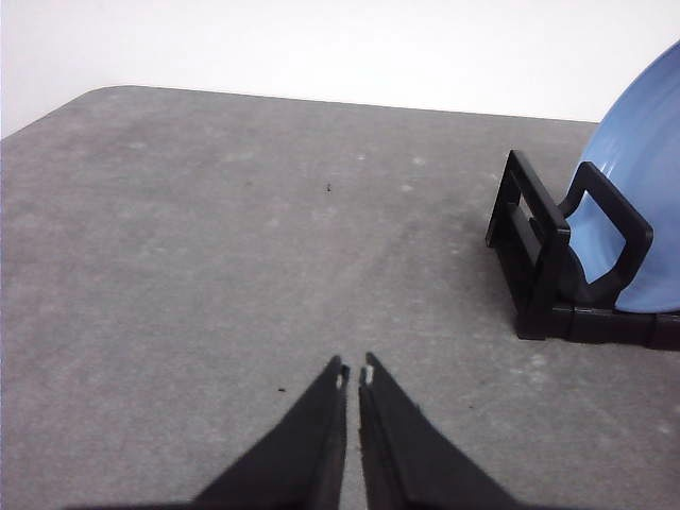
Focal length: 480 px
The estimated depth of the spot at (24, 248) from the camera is 0.352 metres.
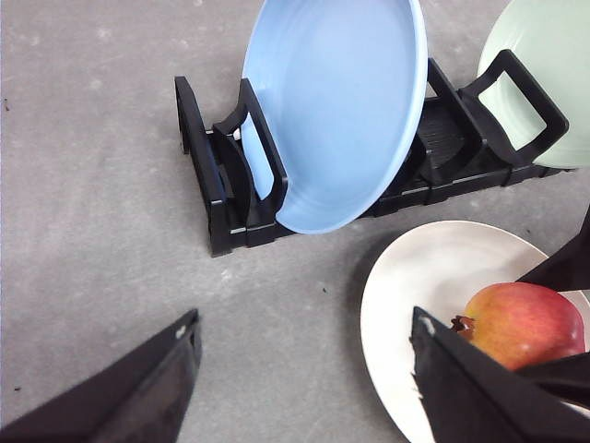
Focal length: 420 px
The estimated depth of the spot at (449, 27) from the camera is 0.561 metres.
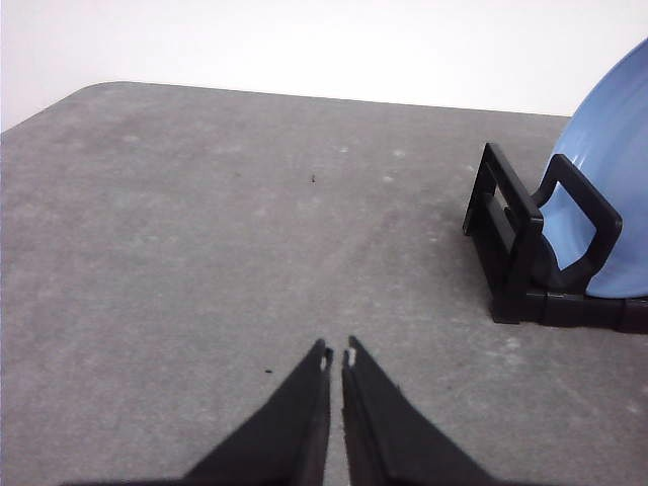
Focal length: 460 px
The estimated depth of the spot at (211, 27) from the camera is 0.659 metres.
